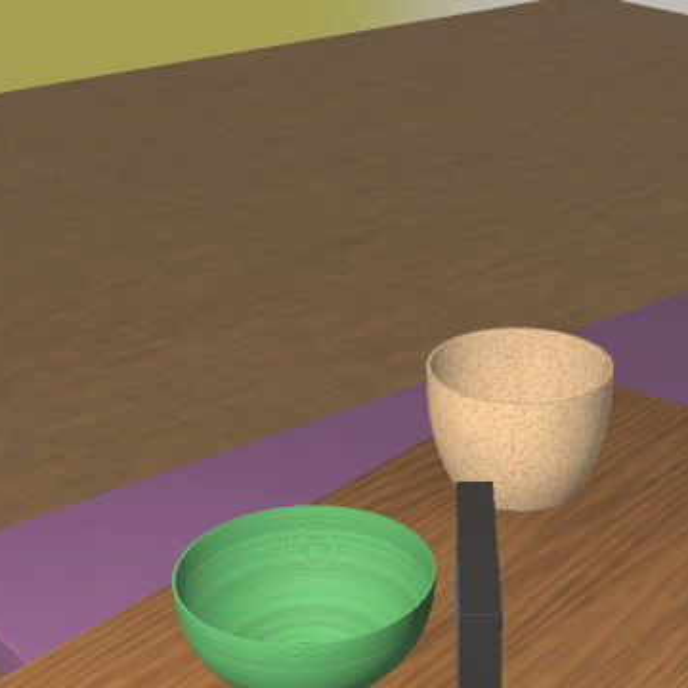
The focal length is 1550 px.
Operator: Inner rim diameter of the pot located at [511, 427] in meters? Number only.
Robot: 0.113
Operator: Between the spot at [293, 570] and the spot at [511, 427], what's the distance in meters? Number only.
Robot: 0.163
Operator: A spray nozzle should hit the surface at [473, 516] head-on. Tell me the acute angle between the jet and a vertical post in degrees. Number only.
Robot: 0
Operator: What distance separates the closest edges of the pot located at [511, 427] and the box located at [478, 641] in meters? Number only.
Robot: 0.109
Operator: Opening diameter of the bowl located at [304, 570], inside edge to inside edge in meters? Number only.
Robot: 0.129
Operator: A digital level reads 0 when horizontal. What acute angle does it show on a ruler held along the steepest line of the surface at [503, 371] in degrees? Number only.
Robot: 84
